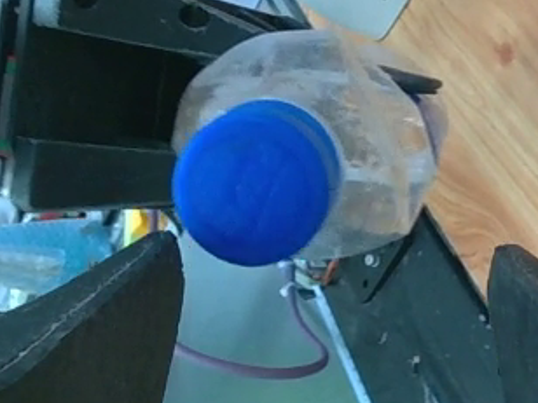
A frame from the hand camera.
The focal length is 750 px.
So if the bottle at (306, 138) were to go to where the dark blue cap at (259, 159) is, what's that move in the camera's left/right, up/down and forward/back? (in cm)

left 0.9 cm, down 0.4 cm, forward 0.0 cm

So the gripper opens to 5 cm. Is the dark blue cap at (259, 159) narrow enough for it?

yep

